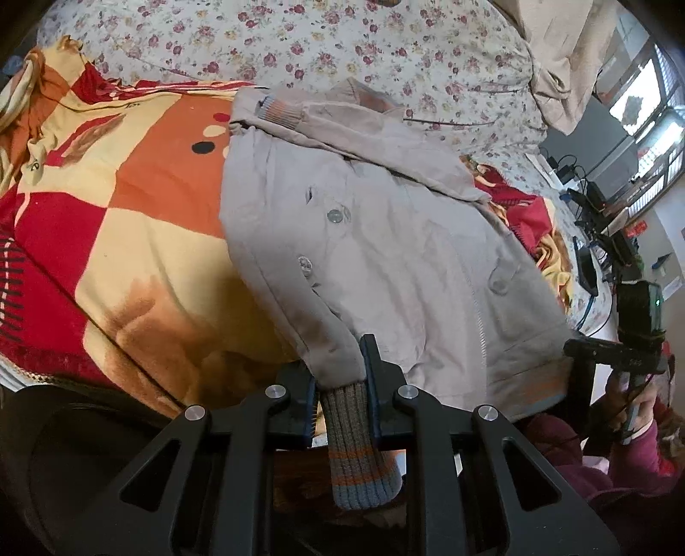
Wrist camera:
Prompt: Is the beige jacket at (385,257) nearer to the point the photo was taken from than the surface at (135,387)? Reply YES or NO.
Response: NO

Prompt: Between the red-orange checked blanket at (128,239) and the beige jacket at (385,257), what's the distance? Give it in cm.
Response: roughly 22.1 cm

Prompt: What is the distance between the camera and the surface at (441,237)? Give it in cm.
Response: roughly 25.4 cm

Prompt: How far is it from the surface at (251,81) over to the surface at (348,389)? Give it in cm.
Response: roughly 53.1 cm

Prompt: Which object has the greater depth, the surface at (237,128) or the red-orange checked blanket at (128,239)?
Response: the surface at (237,128)

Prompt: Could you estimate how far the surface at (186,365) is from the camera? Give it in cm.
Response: roughly 15.0 cm

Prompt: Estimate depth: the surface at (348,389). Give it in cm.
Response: roughly 8.9 cm

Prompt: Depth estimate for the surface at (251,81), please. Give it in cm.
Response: roughly 37.4 cm

